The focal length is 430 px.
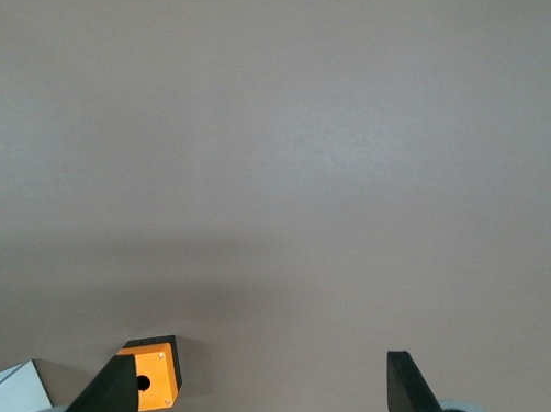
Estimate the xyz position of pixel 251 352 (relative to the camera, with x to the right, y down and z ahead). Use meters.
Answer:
(-0.035, 0.220, 0.640)

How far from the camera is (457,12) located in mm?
604

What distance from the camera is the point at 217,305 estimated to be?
63.4 centimetres

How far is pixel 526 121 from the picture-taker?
616 mm

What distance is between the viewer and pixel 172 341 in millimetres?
626

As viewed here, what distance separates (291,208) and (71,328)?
0.370m

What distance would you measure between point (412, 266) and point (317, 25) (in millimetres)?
380

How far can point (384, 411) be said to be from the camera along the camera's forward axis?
0.647 meters

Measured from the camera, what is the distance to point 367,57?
0.609 meters

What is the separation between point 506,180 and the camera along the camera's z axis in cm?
62.2

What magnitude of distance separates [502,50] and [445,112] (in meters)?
0.123

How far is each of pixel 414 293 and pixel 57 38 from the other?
0.636m

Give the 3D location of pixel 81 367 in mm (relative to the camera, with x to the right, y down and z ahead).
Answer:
(-289, 242, 640)

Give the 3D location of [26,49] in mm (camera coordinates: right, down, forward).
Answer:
(-351, -221, 607)

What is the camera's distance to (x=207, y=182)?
62.1 cm

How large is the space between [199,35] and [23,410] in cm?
56.5

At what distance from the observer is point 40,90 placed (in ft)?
2.006

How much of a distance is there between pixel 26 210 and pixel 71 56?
0.231 meters
